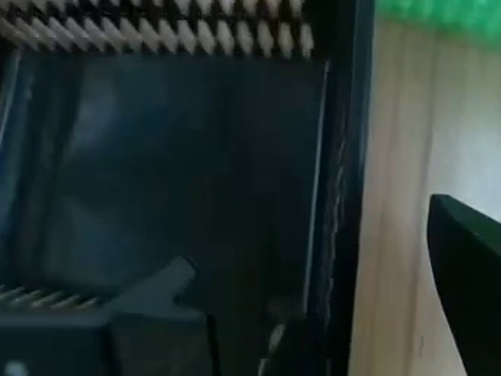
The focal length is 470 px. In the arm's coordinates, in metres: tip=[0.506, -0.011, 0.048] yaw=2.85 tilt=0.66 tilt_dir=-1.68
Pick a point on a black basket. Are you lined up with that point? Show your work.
Black basket: at (132, 135)
Spot straight below the gripper: (351, 216)
Error right in the image ≈ -0.083 m
Error up in the image ≈ 0.037 m
Image right, in the arm's axes = (cos(yaw), sin(yaw)) = (cos(2.85), sin(2.85)) = (-0.958, 0.287)
Image up, in the arm's axes = (-sin(yaw), cos(yaw)) = (-0.287, -0.958)
Move = error right × image right + error up × image up = -0.083 × (-0.958, 0.287) + 0.037 × (-0.287, -0.958) = (0.069, -0.059) m
Target = tip + move = (0.506, -0.011) + (0.069, -0.059) = (0.575, -0.070) m
Length of the move = √(0.069² + (-0.059)²) = 0.091 m
Lined up (within 0.02 m)? 0.091 ≥ 0.02, so no
